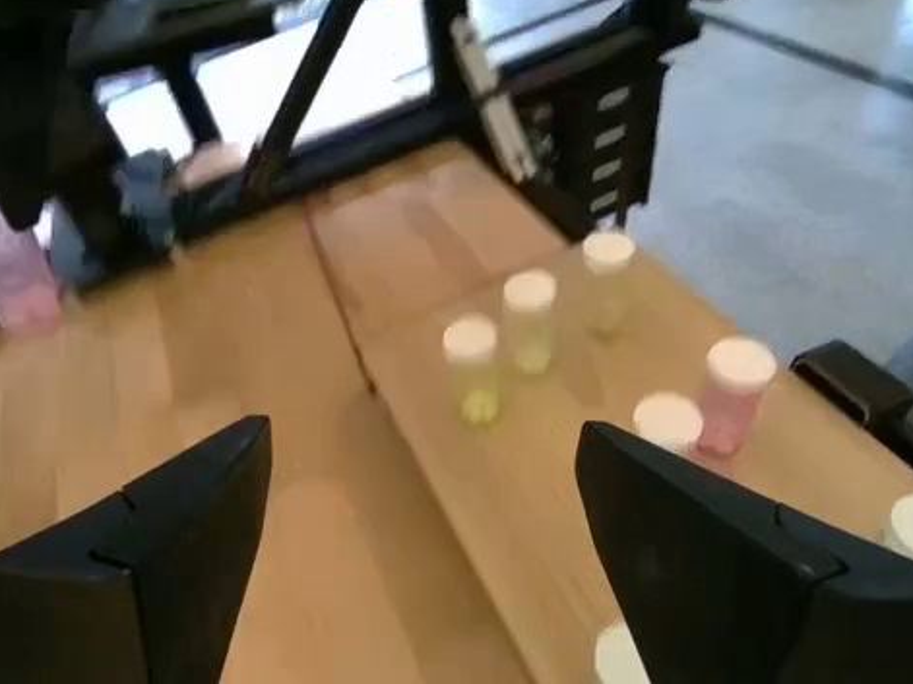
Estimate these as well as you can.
Please say if the white cap at (667, 421) is on the left or right of the tool.
right
The pink bottle at (741, 361) — how far ahead of the fingertips along the approach axis in millimetres? Number only.
154
Operator check: the pink bottle at (741, 361) left or right of TCP?
right
how far till the fingertips are even with the white cap at (667, 421)
[millimetres] Number only.
135
